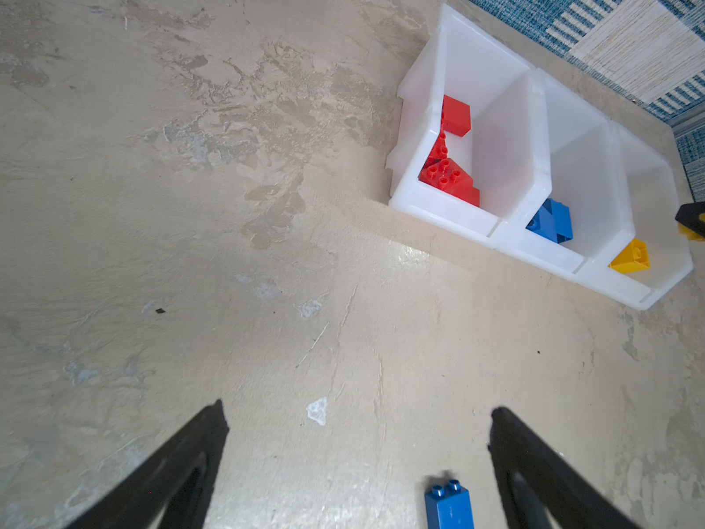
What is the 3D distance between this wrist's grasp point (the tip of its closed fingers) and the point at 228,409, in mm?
141

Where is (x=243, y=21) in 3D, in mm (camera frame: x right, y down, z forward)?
(-102, -215, 275)

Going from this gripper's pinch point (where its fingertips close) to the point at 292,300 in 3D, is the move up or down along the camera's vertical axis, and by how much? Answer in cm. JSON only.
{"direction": "up", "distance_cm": 2.2}

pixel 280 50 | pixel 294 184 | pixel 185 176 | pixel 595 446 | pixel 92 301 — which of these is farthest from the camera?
pixel 595 446

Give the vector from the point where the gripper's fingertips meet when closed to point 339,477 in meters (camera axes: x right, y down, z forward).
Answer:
(-0.010, 0.094, 0.122)

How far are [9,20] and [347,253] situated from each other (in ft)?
0.930

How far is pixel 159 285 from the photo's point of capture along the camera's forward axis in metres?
0.202

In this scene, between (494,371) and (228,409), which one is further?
(494,371)

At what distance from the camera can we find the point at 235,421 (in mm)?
201

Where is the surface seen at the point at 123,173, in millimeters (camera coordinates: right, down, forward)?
(-161, -60, 209)

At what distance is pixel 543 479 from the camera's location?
69 mm

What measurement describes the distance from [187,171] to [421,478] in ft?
0.945

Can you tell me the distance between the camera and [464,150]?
34.4cm

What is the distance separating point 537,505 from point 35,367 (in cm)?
24.5

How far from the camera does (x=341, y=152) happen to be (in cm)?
28.2

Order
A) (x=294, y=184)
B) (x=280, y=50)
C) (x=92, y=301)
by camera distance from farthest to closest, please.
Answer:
(x=280, y=50)
(x=294, y=184)
(x=92, y=301)

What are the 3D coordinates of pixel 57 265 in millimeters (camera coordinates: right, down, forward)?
(-181, 0, 185)

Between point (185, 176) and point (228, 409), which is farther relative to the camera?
point (185, 176)

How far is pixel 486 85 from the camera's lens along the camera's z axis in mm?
320

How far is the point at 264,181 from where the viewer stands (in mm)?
247

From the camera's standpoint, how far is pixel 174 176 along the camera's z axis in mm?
221

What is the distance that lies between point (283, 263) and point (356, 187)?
99 millimetres

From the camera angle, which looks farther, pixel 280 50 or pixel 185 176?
pixel 280 50

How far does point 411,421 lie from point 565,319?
0.769 ft

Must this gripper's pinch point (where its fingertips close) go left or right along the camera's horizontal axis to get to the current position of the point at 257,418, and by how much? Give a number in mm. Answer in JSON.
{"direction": "left", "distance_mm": 65}

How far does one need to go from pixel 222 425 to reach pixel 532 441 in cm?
9.0

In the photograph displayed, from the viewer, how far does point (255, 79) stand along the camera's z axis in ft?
0.871
